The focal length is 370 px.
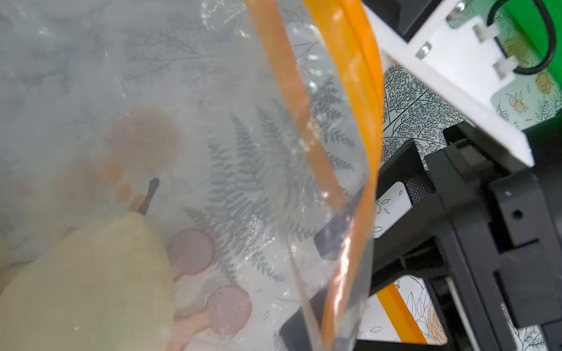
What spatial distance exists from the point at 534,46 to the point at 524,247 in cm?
30.7

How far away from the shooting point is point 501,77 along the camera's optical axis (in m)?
0.123

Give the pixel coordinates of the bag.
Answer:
(77, 41)

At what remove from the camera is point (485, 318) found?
4.51 inches

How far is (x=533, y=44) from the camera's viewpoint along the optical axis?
0.333 metres

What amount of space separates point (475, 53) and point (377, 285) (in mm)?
91

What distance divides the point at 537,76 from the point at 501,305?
0.308 m

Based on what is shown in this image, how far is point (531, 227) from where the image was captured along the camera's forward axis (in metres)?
0.111

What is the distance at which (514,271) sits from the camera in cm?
11.5

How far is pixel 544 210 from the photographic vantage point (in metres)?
0.109

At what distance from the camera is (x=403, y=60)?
0.121 metres

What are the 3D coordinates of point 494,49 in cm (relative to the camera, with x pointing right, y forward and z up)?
(7.4, 12.2, 4.1)

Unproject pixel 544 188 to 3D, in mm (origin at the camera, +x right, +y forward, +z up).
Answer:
(92, 121, -4)

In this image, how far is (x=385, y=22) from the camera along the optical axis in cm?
12.1
